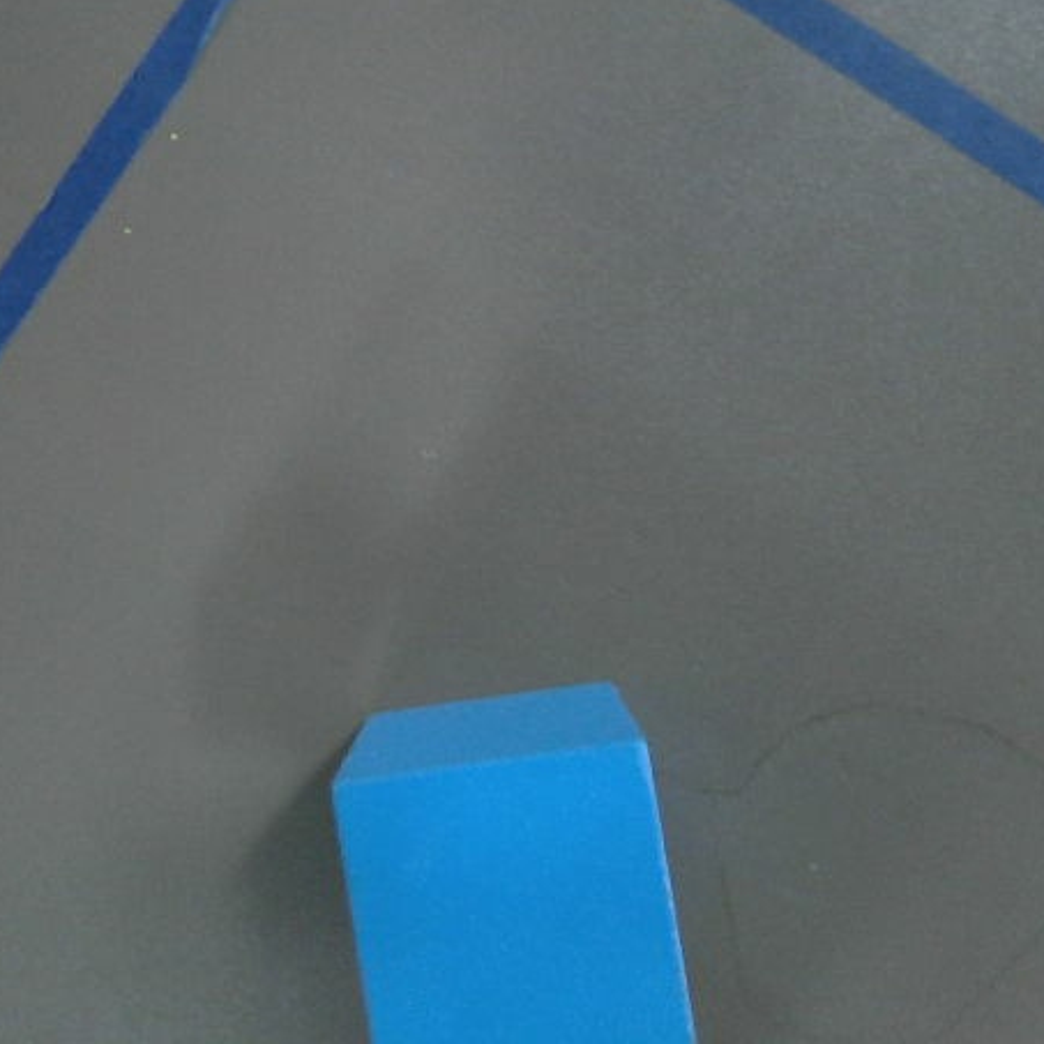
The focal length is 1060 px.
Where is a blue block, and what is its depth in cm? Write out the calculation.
Location: (501, 830)
Opposite edges: (352, 906), (662, 858)
Size in pixels = √((662 - 352)² + (906 - 858)²) = 314 px
Real size ≈ 4.7 cm
Depth = focal length × real size / size in pixels = 1060 × 4.7 / 314 = 15.9 cm
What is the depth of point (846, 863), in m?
0.209
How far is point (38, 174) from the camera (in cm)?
21.8
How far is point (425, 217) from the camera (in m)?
0.213
